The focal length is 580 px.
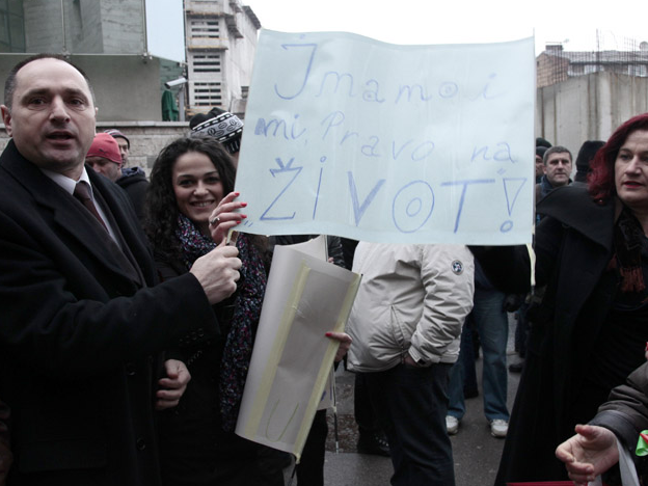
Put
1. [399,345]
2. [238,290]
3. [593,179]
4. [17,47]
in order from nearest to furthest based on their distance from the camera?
[238,290]
[593,179]
[399,345]
[17,47]

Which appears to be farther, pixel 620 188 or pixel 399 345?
pixel 399 345

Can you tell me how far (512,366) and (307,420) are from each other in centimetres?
462

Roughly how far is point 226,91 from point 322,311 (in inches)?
1992

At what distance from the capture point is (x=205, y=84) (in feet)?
166

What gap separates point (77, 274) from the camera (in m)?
1.43

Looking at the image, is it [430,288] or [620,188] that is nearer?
[620,188]

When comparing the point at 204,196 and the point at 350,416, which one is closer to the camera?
the point at 204,196

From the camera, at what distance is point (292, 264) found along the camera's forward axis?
1692 mm

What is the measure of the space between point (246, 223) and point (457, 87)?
0.69 m

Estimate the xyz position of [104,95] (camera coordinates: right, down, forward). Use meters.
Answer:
(-3.76, -2.54, 9.89)

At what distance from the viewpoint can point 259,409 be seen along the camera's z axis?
1.74 meters

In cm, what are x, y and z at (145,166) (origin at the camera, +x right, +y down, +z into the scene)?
(-301, -129, 978)

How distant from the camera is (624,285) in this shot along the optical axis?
2.13 meters

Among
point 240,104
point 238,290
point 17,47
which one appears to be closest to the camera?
point 238,290

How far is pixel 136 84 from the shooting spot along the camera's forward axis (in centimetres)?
998

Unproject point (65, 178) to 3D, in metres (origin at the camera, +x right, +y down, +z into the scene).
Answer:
(-0.71, -0.18, 1.60)

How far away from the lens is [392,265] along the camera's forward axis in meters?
2.82

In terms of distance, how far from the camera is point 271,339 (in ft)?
5.66

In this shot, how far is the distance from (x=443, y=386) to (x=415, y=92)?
1.78 meters

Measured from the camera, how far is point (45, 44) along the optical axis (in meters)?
9.41

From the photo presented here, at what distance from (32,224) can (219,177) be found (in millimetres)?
919

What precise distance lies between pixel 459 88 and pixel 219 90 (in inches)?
2019
